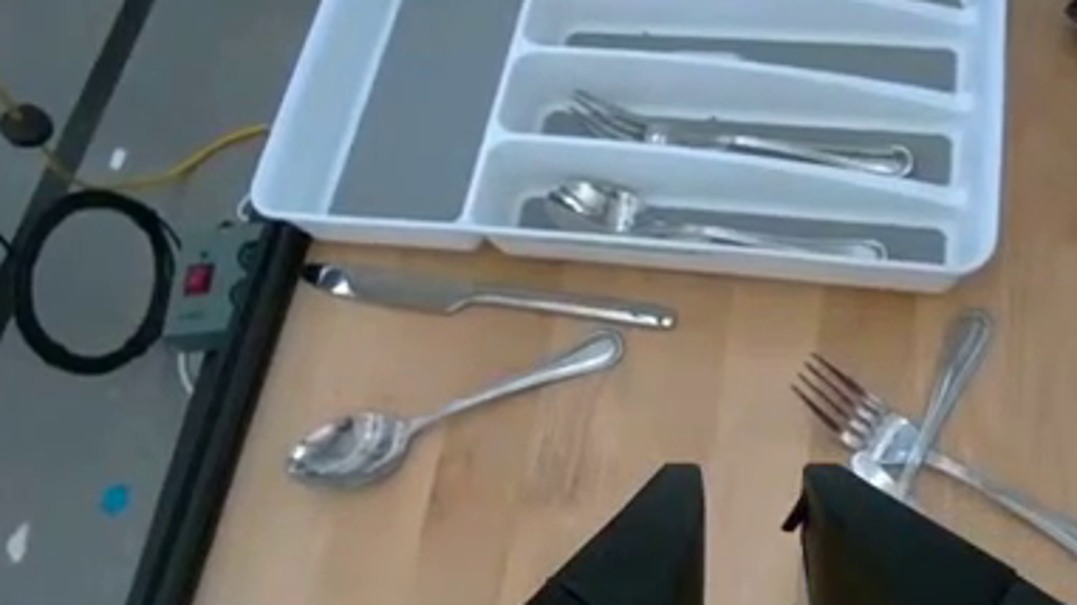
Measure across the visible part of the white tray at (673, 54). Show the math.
Physical size ~ 39.1 cm
Opposite edges: (307, 44), (1002, 63)
Size in pixels = sqrt((1002 - 307)**2 + (63 - 44)**2) = 695 px
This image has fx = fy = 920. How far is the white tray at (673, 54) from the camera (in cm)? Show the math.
Distance from the camera = focal length * physical size / size in pixels = 920 * 39.1 / 695 = 51.8 cm
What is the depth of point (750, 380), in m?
0.465
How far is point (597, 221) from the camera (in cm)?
48.6
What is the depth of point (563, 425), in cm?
46.9
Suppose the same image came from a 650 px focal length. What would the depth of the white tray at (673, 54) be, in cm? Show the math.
Distance from the camera = focal length * physical size / size in pixels = 650 * 39.1 / 695 = 36.6 cm
